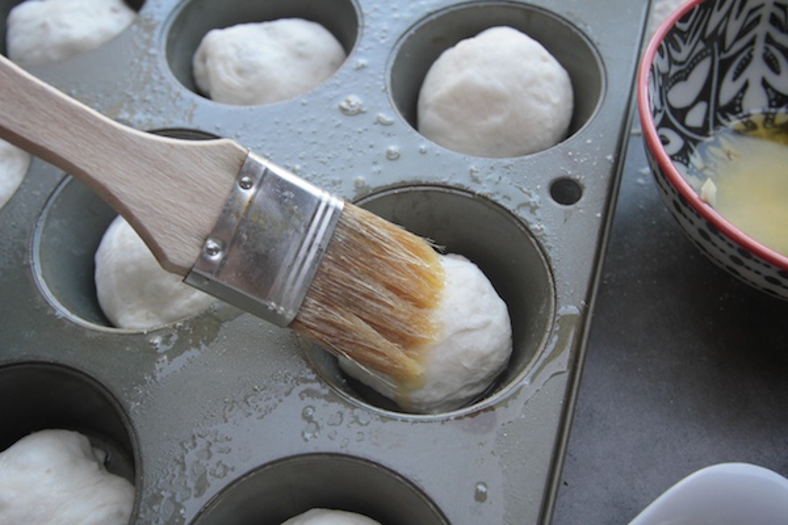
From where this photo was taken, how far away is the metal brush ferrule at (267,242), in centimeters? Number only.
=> 29.7
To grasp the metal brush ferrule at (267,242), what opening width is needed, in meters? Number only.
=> 0.038
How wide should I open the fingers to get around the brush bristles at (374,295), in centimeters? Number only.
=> 4.5
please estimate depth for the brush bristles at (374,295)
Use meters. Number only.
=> 0.310
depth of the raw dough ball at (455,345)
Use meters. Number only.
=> 0.325
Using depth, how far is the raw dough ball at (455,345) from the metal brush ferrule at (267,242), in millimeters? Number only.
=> 66
